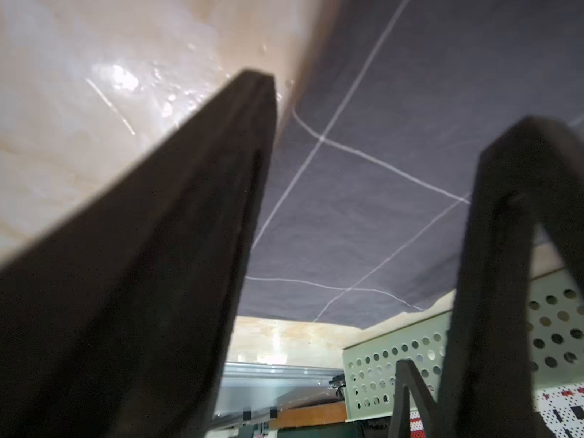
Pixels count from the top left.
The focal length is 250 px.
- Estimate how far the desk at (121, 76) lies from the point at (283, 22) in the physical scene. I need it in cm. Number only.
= 6.8
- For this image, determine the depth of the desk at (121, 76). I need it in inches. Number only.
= 3.9
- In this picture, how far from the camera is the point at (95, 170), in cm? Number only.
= 10.6
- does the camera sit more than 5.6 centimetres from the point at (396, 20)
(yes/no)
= Yes
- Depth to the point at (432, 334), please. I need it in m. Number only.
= 0.280
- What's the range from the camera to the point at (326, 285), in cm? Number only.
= 18.7
